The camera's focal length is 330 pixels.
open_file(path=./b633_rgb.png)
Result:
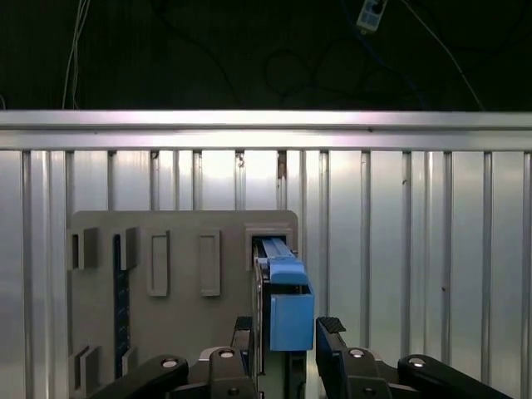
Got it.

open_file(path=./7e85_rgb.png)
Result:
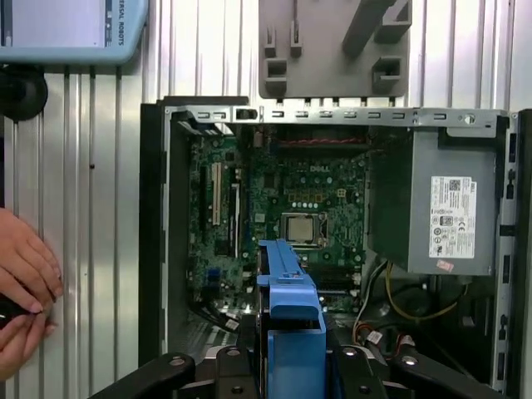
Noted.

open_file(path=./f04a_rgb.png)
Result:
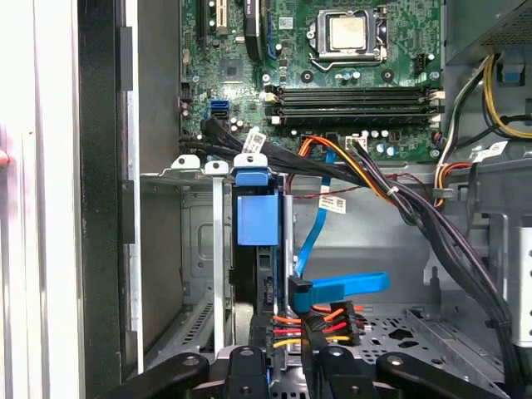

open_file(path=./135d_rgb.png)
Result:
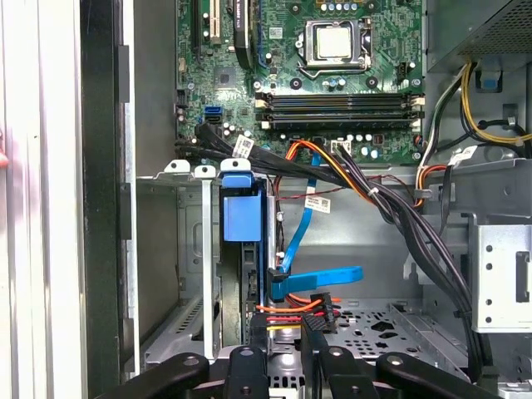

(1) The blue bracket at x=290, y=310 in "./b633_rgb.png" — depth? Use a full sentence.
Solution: The range from the camera to the blue bracket at x=290, y=310 in "./b633_rgb.png" is 15.3 centimetres.
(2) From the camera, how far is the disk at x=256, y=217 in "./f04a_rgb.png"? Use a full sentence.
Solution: Measured from the camera, the disk at x=256, y=217 in "./f04a_rgb.png" is 17.4 centimetres away.
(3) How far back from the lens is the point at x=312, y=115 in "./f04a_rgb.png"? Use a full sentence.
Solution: The distance from the camera to the point at x=312, y=115 in "./f04a_rgb.png" is 30.5 centimetres.
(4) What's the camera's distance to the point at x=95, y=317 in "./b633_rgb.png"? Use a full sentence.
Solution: The distance from the camera to the point at x=95, y=317 in "./b633_rgb.png" comes out to 30.1 centimetres.
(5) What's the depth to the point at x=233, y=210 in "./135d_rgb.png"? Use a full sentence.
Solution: The camera depth at the point at x=233, y=210 in "./135d_rgb.png" is 19.3 centimetres.
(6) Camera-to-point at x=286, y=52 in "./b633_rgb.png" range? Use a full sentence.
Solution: Along the camera's viewing axis, the point at x=286, y=52 in "./b633_rgb.png" is 114.2 centimetres out.
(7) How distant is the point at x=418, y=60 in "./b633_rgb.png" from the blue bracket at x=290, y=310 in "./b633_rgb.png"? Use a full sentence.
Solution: The vector from the blue bracket at x=290, y=310 in "./b633_rgb.png" to the point at x=418, y=60 in "./b633_rgb.png" has a length of 126.4 centimetres.
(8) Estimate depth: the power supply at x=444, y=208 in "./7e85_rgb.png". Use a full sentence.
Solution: Relative to the camera, the power supply at x=444, y=208 in "./7e85_rgb.png" sits at a depth of 31.4 centimetres.
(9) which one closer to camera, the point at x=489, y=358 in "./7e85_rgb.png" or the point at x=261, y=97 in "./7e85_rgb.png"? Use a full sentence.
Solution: In the depth comparison of the point at x=489, y=358 in "./7e85_rgb.png" and the point at x=261, y=97 in "./7e85_rgb.png", the closer one is the point at x=489, y=358 in "./7e85_rgb.png".
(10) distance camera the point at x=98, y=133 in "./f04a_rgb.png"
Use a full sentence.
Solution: The camera is separated from the point at x=98, y=133 in "./f04a_rgb.png" by 15.9 centimetres.
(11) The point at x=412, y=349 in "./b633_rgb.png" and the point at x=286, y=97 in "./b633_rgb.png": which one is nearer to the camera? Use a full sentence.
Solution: Between the point at x=286, y=97 in "./b633_rgb.png" and the point at x=412, y=349 in "./b633_rgb.png", the nearer to the camera turns out to be the point at x=412, y=349 in "./b633_rgb.png".
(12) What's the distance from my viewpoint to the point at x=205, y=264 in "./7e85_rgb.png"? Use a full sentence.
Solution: Along the camera's viewing axis, the point at x=205, y=264 in "./7e85_rgb.png" is 47.0 centimetres out.
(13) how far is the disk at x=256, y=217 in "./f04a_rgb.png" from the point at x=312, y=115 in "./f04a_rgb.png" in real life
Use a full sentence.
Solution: The distance of the point at x=312, y=115 in "./f04a_rgb.png" from the disk at x=256, y=217 in "./f04a_rgb.png" is about 16.6 centimetres.
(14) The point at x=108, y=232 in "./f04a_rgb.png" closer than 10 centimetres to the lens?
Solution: no
